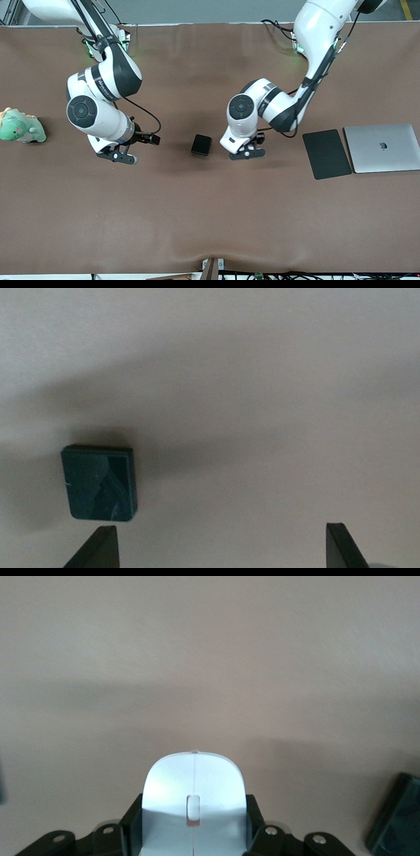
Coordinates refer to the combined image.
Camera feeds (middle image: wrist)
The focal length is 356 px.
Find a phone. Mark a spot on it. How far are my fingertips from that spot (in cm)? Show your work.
Where the fingertips would meet: pixel (222, 530), depth ≈ 16.4 cm
Phone: pixel (99, 483), depth ≈ 37.4 cm
Ahead = object depth - fingertip depth = 37.4 - 16.4 = 21.0 cm
Right of the fingertips ≈ -14.4 cm
Down from the fingertips ≈ 2.6 cm
Distance = sqrt(ahead^2 + right^2 + down^2) = sqrt(21.0^2 + (-14.4)^2 + 2.6^2) = 25.6 cm
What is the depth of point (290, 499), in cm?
38.1
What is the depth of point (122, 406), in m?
0.36
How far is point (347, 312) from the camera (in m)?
0.32
